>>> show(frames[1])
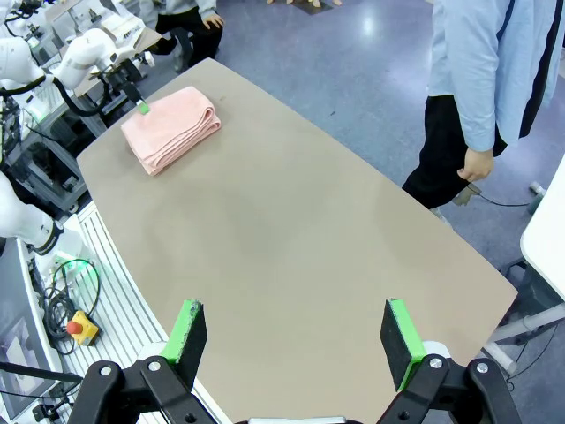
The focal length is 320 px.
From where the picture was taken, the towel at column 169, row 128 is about 81 centimeters away.
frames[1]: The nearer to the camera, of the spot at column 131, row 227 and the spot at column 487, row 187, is the spot at column 131, row 227.
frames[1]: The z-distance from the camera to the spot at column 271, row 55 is 241 centimeters.
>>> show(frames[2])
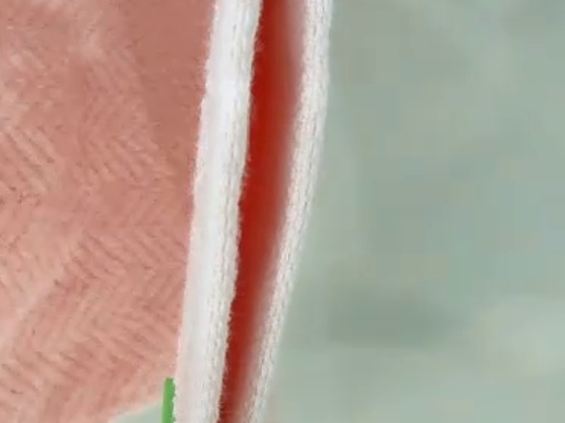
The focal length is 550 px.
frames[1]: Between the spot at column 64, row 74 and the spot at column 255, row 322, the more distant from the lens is the spot at column 64, row 74.
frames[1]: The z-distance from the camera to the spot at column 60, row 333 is 77 centimeters.
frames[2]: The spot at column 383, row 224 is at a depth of 48 centimeters.
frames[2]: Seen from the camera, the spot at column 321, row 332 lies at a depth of 50 centimeters.
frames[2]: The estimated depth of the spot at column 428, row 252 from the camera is 48 centimeters.
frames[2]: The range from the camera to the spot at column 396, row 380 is 51 centimeters.
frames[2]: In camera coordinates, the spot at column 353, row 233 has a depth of 48 centimeters.
